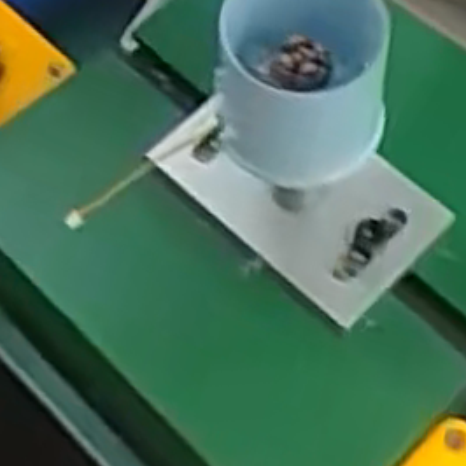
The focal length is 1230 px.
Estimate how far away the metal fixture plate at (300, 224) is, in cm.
44.4
